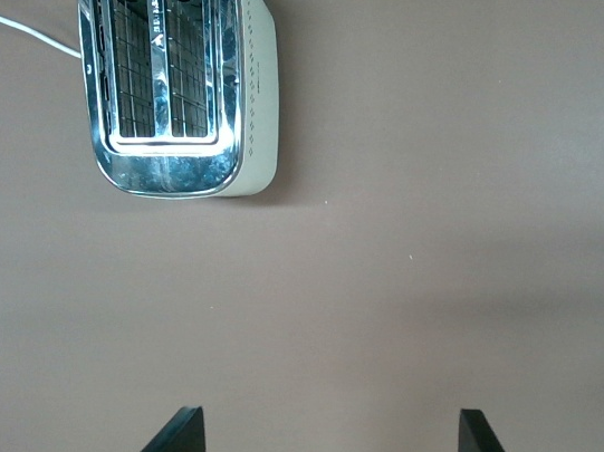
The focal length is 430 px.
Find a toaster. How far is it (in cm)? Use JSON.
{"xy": [180, 71], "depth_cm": 42.9}
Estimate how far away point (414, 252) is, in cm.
60.5
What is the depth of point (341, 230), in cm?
60.4
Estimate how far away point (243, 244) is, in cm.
61.4
